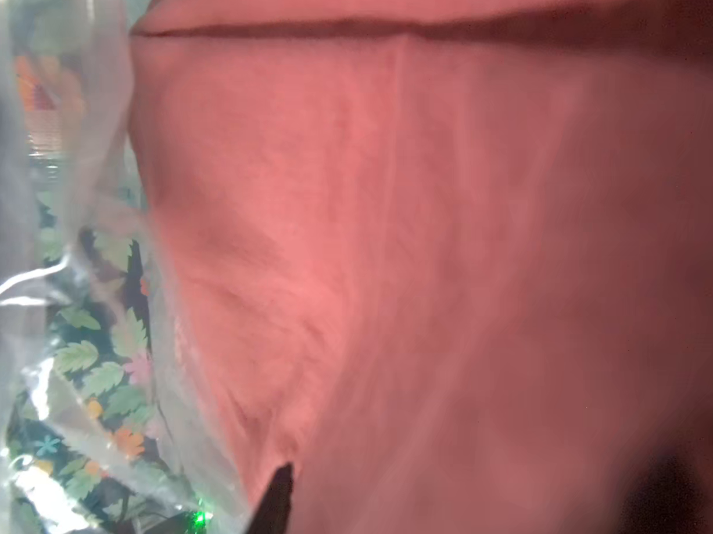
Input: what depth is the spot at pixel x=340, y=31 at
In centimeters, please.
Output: 6.7 centimeters
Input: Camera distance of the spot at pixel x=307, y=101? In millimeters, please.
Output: 72 millimeters
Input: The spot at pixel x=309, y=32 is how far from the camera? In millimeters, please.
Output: 68 millimeters
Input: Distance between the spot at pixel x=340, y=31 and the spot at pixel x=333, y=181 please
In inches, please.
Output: 0.9 inches
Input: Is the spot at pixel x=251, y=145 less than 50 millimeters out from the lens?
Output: No
